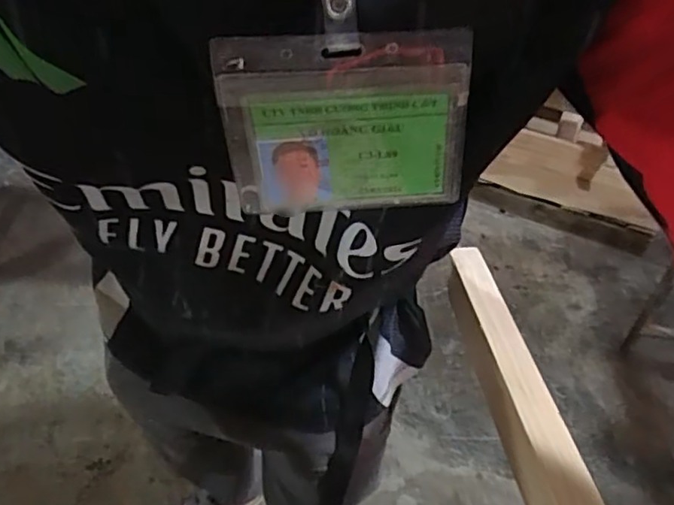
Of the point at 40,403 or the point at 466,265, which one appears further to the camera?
the point at 40,403

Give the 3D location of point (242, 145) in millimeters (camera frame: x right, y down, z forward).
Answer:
(-41, -46, 257)

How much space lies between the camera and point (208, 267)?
0.414 m

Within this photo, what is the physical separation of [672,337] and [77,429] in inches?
60.33

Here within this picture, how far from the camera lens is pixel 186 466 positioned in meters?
0.868

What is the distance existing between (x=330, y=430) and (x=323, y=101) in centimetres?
42.5

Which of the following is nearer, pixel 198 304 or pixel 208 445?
pixel 198 304

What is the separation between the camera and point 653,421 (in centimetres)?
145.8

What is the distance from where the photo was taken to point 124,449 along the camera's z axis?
1357 millimetres

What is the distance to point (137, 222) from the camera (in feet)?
1.295

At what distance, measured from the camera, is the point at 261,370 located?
1.924 feet

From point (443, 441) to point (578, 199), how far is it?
1.062m

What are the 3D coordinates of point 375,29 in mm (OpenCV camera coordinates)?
(15, -84, 222)

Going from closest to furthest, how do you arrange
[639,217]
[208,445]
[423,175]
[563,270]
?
[423,175]
[208,445]
[563,270]
[639,217]

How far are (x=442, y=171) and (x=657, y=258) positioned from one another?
2016 millimetres

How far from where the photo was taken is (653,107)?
8.94 inches

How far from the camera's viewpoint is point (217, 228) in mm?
395

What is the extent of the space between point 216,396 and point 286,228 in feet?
0.905

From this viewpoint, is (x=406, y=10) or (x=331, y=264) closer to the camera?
(x=406, y=10)

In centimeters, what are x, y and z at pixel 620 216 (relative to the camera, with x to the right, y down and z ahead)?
(101.4, -12.8, 209.6)

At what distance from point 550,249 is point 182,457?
4.937ft

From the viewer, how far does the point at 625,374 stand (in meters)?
1.562

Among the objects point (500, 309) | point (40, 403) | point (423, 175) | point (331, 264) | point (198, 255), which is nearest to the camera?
point (423, 175)
